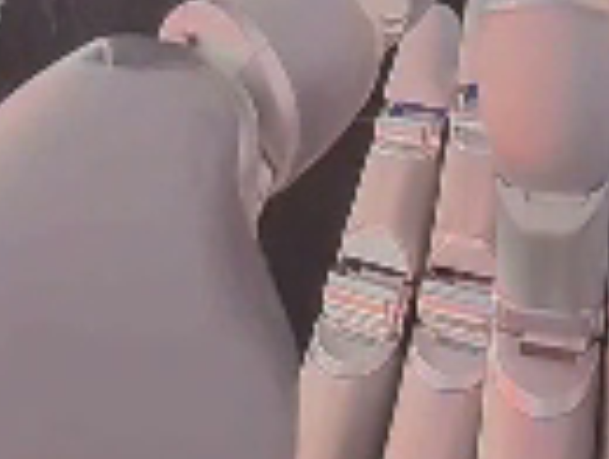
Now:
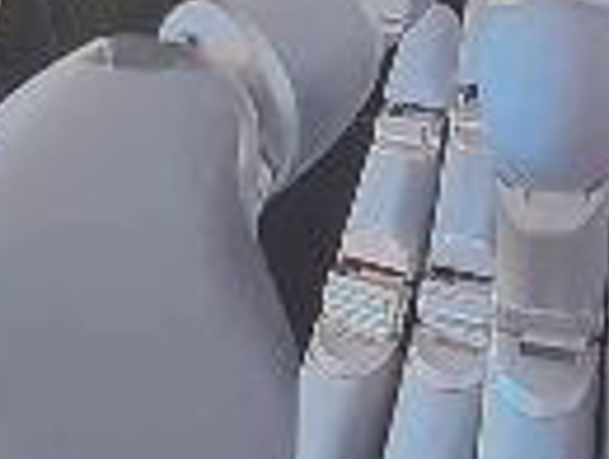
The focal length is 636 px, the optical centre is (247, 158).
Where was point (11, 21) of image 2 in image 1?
[14, 22]
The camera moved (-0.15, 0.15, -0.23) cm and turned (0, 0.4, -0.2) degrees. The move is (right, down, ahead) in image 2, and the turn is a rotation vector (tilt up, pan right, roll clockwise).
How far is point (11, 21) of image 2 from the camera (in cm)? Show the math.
In image 1: (14, 22)
Lens distortion: too large to triangulate
Depth by eye ≈ 118.0 cm
